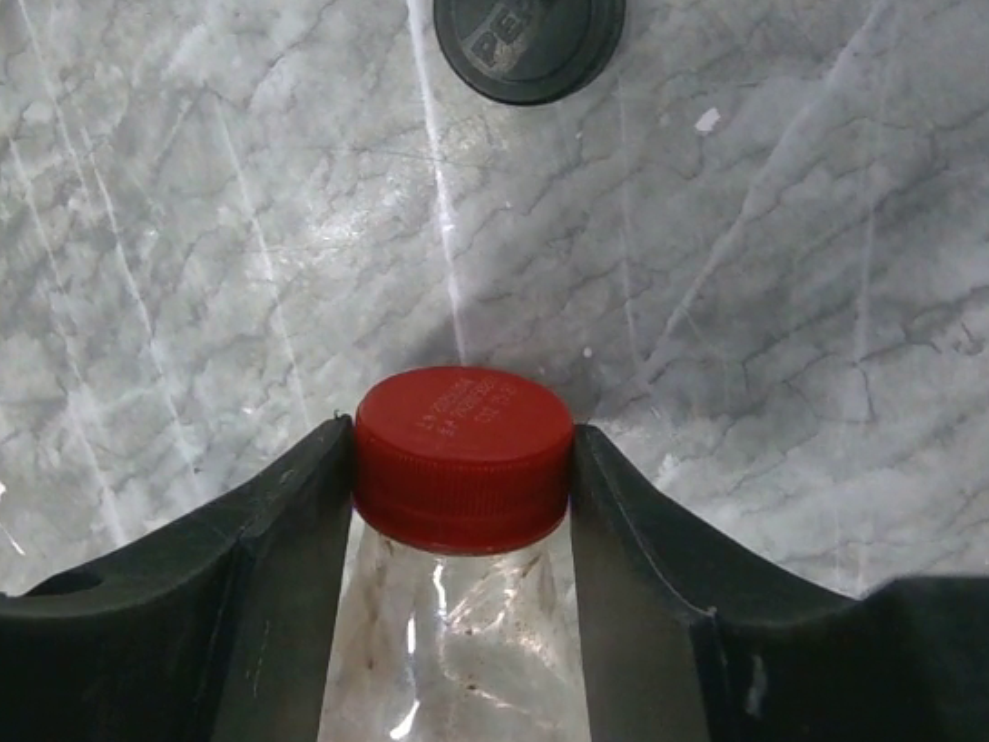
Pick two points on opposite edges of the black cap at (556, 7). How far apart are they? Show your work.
Physical size ≈ 2.9 cm
Edge pixels: (434, 7), (623, 7)
Size in pixels = 623 - 434 = 189 px
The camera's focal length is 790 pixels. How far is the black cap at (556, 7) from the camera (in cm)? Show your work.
Distance from the camera = focal length × physical size / size in pixels = 790 × 2.9 / 189 = 12.1 cm
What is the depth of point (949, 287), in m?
0.13
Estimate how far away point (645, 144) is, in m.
0.14
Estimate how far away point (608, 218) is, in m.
0.14
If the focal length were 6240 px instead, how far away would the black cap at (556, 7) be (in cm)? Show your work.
Distance from the camera = focal length × physical size / size in pixels = 6240 × 2.9 / 189 = 95.7 cm
